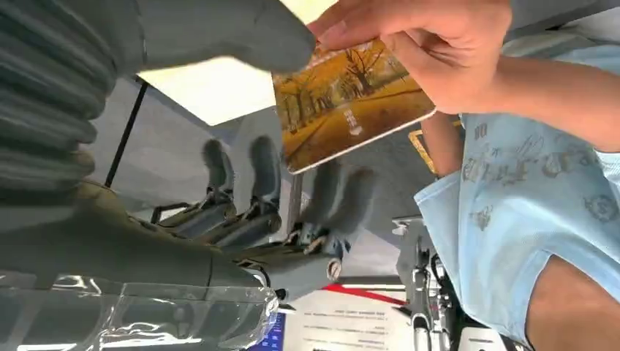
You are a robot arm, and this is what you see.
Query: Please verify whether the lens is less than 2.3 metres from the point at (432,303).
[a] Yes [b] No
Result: [a] Yes
